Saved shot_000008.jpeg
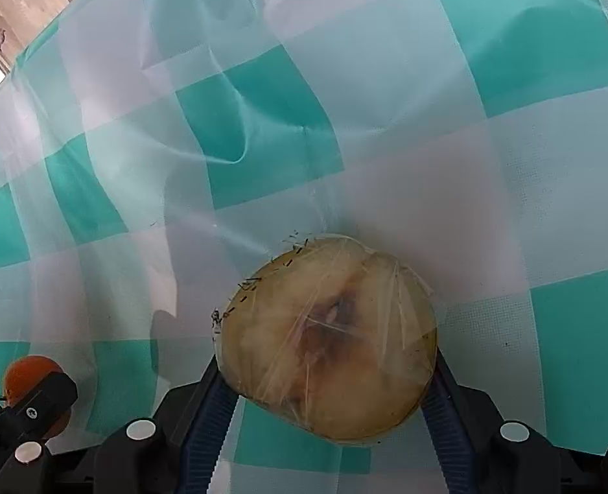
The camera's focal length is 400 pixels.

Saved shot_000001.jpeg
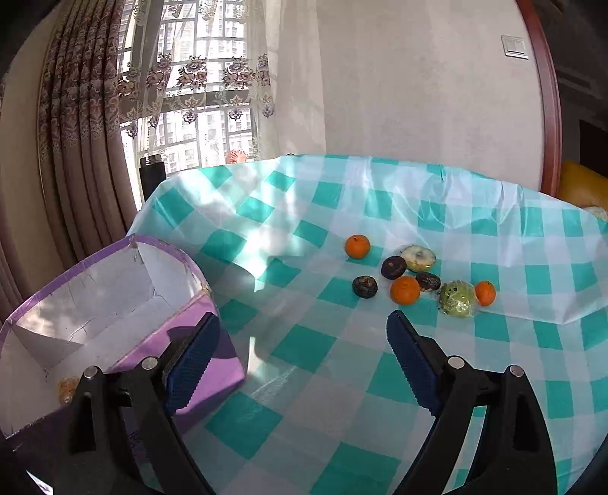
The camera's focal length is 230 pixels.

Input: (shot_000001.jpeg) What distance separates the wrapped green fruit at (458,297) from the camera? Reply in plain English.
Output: The z-distance from the camera to the wrapped green fruit at (458,297) is 10.2 in.
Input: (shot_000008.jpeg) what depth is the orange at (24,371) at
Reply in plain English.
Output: The orange at (24,371) appears at a camera distance of 6.5 in.
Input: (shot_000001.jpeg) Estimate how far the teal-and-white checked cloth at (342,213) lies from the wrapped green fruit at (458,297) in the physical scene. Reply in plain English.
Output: The estimated distance from the teal-and-white checked cloth at (342,213) to the wrapped green fruit at (458,297) is 11.2 in.
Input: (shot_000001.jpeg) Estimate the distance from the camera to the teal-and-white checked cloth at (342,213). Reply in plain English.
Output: Along the camera's viewing axis, the teal-and-white checked cloth at (342,213) is 18.6 in out.
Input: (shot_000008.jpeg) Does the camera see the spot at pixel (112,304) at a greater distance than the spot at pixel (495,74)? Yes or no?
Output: yes
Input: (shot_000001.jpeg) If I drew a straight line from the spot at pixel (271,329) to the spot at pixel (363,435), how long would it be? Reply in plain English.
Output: The direct distance between the spot at pixel (271,329) and the spot at pixel (363,435) works out to 6.9 in.
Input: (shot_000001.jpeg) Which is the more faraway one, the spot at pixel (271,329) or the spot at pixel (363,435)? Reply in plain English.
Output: Of the spot at pixel (271,329) and the spot at pixel (363,435), the more remote from the camera is the spot at pixel (271,329).
